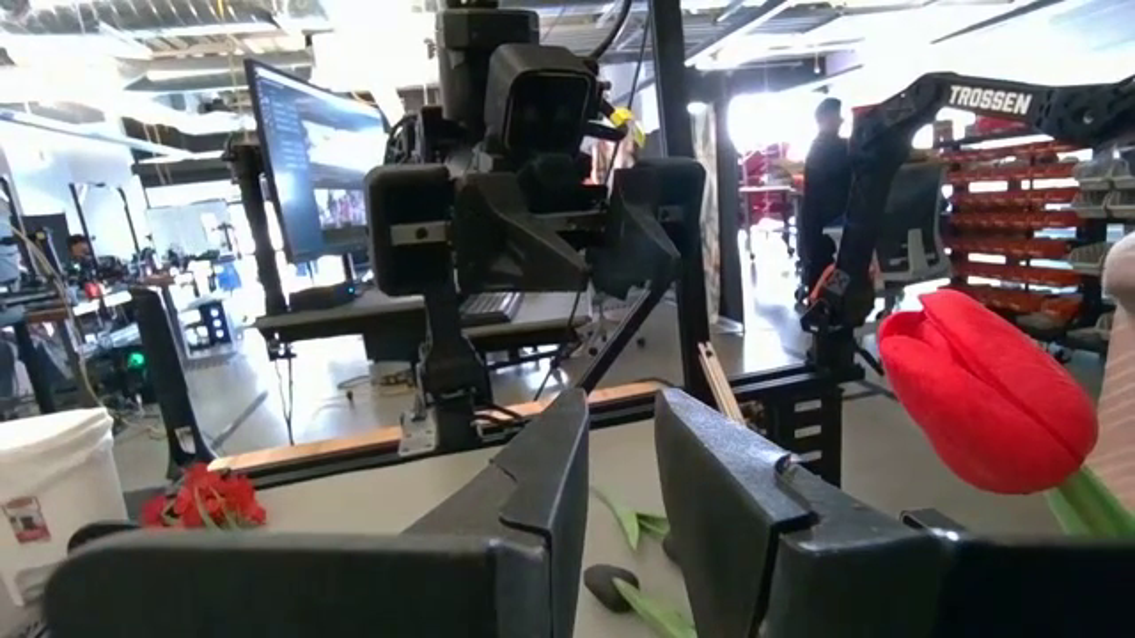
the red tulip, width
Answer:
3.1 centimetres.
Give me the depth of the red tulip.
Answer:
11.9 centimetres.
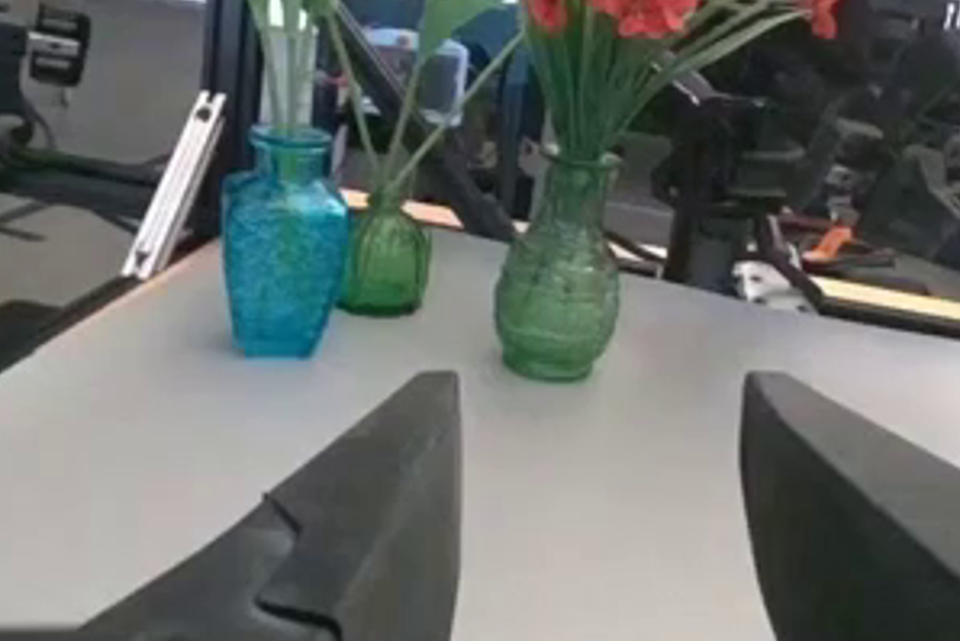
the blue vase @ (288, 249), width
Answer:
6.7 centimetres.
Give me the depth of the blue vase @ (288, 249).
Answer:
56.1 centimetres.
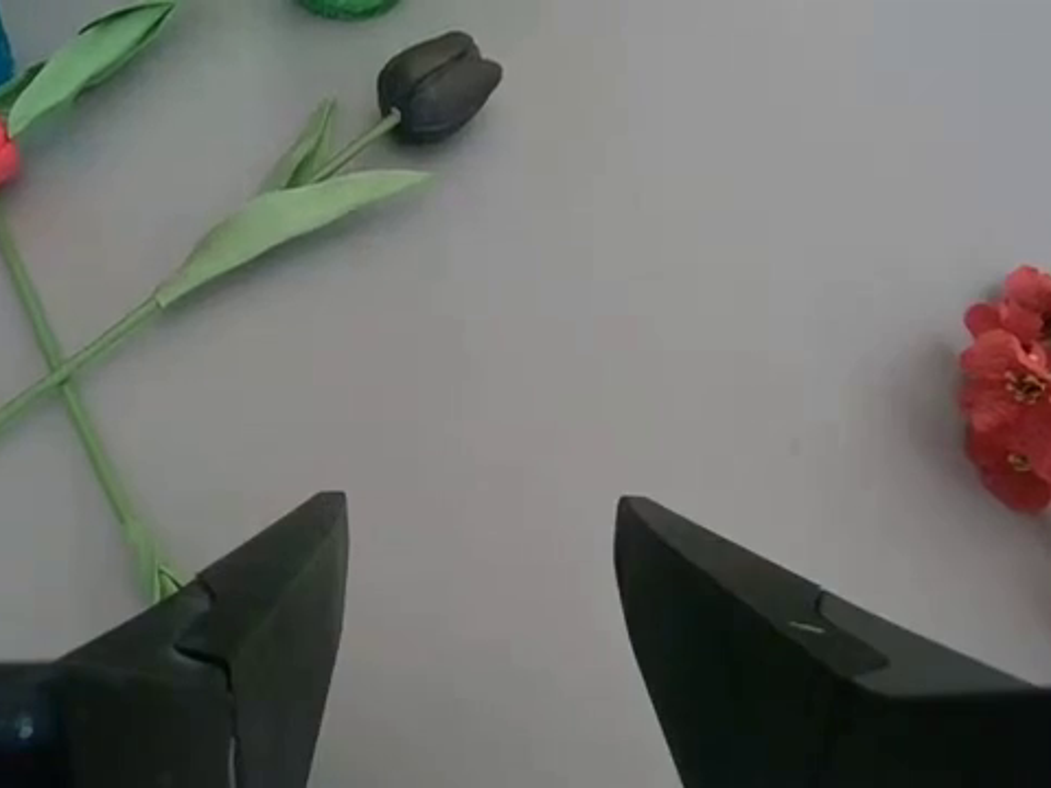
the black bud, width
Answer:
4.2 centimetres.
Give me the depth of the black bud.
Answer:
25.5 centimetres.
